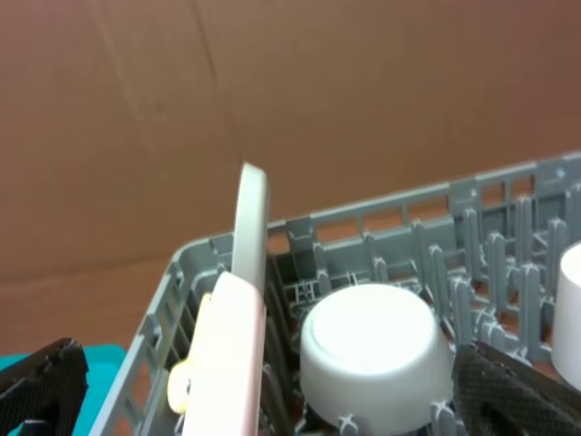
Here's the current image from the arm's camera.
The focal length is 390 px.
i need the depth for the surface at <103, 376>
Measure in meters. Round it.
Approximately 0.44 m.
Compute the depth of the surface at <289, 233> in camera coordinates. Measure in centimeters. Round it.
The camera is 47 cm from the surface at <289, 233>.
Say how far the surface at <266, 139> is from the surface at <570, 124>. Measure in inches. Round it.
Roughly 17 in in a straight line.
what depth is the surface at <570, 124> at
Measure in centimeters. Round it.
About 57 cm.
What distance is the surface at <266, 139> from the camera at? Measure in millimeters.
Close to 607 mm.
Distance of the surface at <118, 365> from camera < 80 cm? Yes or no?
Yes
